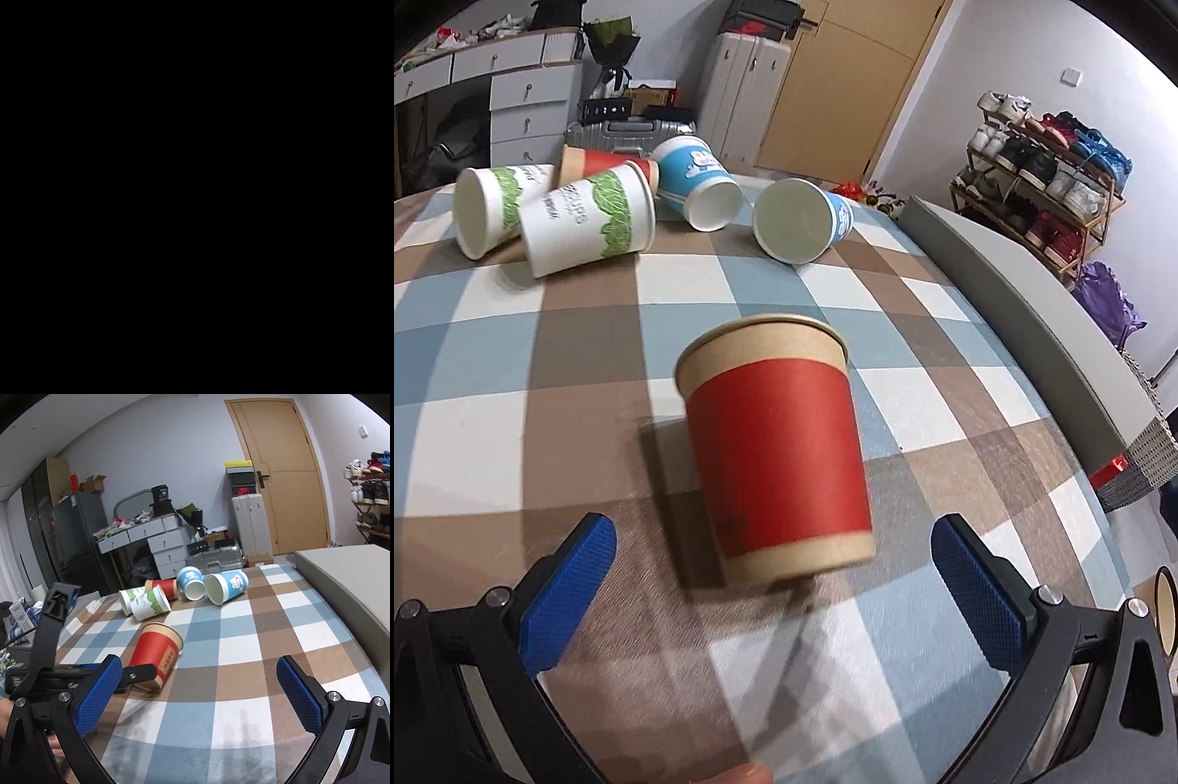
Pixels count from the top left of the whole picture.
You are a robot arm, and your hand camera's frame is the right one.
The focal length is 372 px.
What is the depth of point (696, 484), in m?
0.151
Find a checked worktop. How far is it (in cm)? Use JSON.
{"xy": [472, 435], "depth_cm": 12.7}
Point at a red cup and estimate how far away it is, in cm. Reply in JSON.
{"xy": [777, 447], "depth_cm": 10.9}
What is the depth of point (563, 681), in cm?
8.7
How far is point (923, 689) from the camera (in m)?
0.118
